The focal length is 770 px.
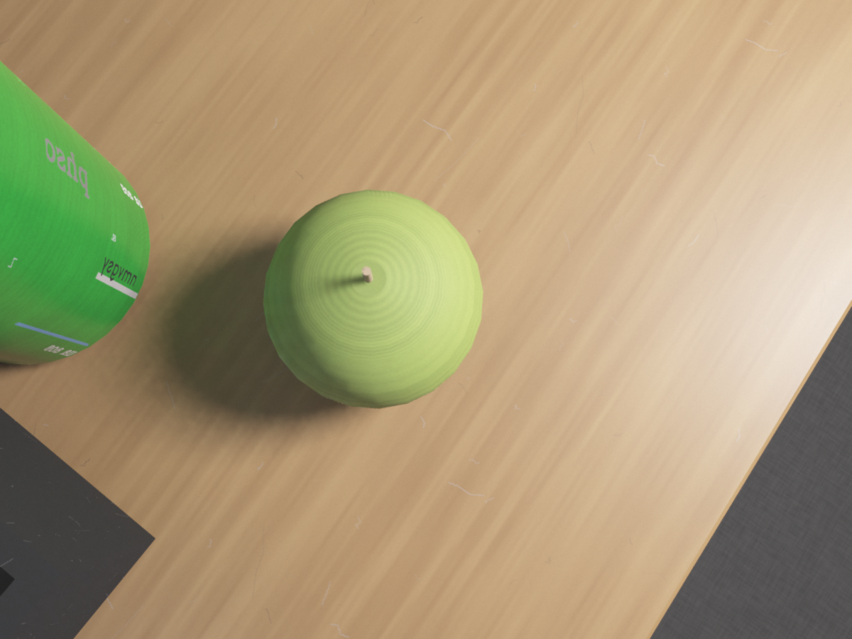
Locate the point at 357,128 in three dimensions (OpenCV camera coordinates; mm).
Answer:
(-27, -74, 301)

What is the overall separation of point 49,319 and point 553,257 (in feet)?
0.575

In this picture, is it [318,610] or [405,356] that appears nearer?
[405,356]

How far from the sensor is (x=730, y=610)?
102.2 centimetres

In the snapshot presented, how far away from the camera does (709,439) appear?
0.932 feet

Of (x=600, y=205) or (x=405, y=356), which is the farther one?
(x=600, y=205)

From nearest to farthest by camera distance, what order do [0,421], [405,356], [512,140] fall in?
[405,356] → [0,421] → [512,140]

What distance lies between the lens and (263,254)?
11.51 inches

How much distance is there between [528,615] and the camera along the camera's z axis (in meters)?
0.273

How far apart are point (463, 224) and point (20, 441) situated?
0.175 m

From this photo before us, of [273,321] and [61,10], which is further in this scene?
[61,10]

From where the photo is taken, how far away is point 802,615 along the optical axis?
102.3 centimetres

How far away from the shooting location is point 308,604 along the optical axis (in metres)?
0.273

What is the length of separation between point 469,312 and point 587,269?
0.244ft

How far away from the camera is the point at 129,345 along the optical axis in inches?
11.26

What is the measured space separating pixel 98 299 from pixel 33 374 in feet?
0.172

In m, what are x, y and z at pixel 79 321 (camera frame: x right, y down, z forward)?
(-0.114, 0.001, 0.255)

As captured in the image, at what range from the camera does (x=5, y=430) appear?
0.264 meters

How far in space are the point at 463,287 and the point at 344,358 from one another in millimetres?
42

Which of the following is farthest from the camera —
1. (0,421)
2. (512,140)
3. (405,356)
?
(512,140)

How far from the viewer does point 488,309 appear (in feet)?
0.953

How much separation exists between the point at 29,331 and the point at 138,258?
1.94 inches

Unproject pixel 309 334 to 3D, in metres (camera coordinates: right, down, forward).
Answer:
(-0.034, 0.004, 0.228)
